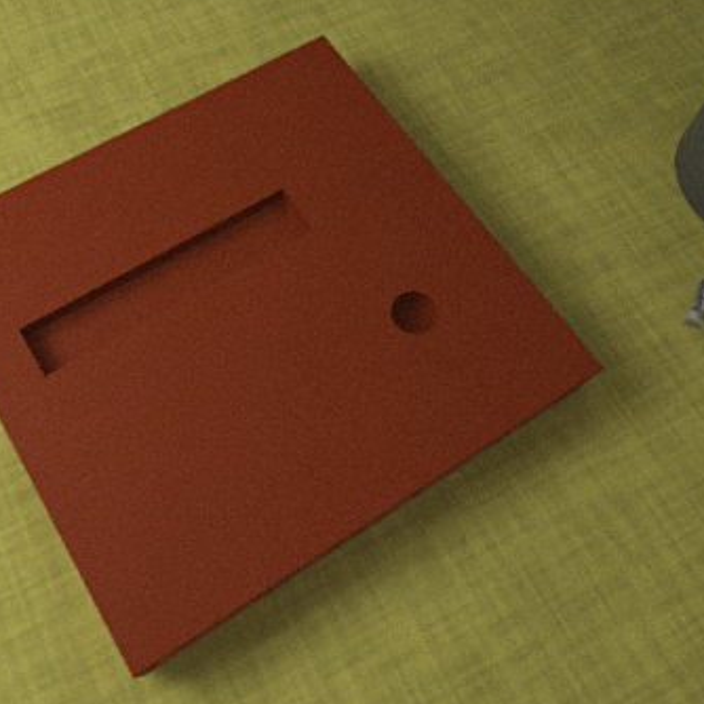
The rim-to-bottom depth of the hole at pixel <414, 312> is 0.4 in.
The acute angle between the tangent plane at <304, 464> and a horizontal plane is 0 deg.
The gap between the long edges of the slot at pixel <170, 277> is 0.9 in.
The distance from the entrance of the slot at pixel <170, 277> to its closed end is 0.3 in.
